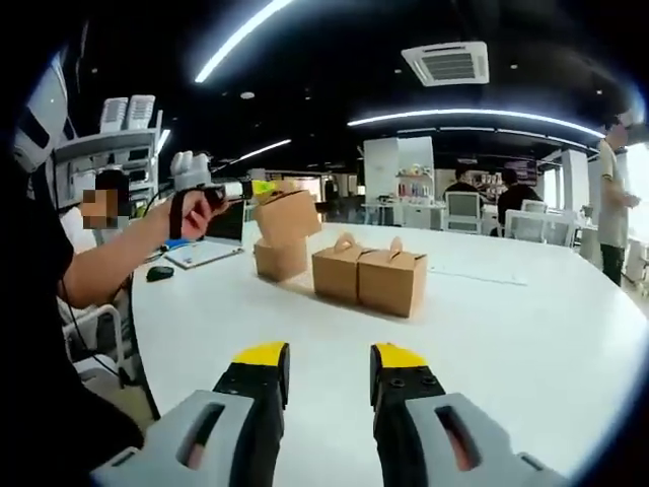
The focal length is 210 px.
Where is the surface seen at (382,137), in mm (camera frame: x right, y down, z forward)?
(1340, -2696, 4759)

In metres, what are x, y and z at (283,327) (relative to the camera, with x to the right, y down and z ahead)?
(-0.072, 0.129, 0.311)

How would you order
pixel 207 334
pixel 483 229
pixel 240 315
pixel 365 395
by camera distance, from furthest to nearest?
1. pixel 483 229
2. pixel 240 315
3. pixel 207 334
4. pixel 365 395

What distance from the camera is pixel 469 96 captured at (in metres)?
2.21

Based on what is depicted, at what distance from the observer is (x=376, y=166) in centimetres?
497.3

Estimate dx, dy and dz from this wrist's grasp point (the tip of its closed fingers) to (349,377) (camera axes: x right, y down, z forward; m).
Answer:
(0.011, 0.095, 0.079)

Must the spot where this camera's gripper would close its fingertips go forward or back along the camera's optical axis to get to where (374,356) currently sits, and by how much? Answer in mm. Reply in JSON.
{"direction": "back", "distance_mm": 34}

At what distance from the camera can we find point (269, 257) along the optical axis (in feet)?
1.60

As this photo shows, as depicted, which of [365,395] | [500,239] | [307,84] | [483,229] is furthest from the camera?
[307,84]

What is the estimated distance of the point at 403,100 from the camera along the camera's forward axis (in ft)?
9.48

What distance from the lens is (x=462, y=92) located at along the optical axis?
2.16m

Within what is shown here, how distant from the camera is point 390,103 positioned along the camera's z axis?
10.023ft

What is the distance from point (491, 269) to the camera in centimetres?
45.6

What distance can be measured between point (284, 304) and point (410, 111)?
13.719ft

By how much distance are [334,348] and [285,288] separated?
0.728 feet

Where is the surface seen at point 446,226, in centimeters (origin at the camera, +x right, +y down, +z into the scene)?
(147.4, -22.9, 239.2)

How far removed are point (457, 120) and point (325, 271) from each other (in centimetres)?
481.5

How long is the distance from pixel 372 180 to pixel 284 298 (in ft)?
16.87

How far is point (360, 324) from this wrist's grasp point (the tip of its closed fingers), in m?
0.20

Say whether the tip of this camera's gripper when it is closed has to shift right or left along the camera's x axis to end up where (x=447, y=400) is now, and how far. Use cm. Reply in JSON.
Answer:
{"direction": "right", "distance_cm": 2.9}

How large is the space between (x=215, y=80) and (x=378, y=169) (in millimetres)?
4109

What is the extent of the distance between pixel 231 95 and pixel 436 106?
11.410 ft

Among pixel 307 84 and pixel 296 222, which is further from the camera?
pixel 307 84

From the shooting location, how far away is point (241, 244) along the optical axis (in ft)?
2.51

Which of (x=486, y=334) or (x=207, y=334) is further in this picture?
(x=207, y=334)

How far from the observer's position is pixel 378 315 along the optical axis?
33.4 centimetres

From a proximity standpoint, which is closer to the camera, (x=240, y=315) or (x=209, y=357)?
(x=209, y=357)
